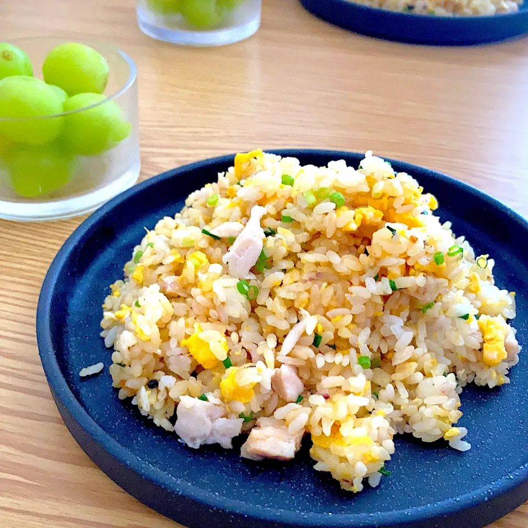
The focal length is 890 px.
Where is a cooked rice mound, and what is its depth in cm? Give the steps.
Location: (309, 315)
Edges: (104, 309), (513, 329)
Span in pixels = sqrt((513 - 104)^2 + (329 - 309)^2) = 409 px
Actual span: about 15.5 cm
Depth = focal length * actual span / span in pixels = 890 * 15.5 / 409 = 33.7 cm
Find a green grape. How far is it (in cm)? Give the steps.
Location: (93, 125)
Edges: (64, 124), (131, 126)
Span in pixels = sqrt((131 - 64)^2 + (126 - 124)^2) = 67 px
Actual span: about 3.0 cm
Depth = focal length * actual span / span in pixels = 890 * 3.0 / 67 = 39.9 cm
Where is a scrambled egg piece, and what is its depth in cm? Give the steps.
Location: (493, 339)
Edges: (491, 317), (495, 366)
Span in pixels = sqrt((495 - 491)^2 + (366 - 317)^2) = 49 px
Actual span: about 1.8 cm
Depth = focal length * actual span / span in pixels = 890 * 1.8 / 49 = 32.7 cm
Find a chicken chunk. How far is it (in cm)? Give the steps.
Location: (246, 246)
Edges: (234, 276), (262, 207)
Span in pixels = sqrt((262 - 234)^2 + (276 - 207)^2) = 74 px
Actual span: about 2.9 cm
Depth = focal length * actual span / span in pixels = 890 * 2.9 / 74 = 34.9 cm
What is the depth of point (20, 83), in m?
0.394
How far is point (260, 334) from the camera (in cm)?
34.0
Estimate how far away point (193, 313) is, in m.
0.342
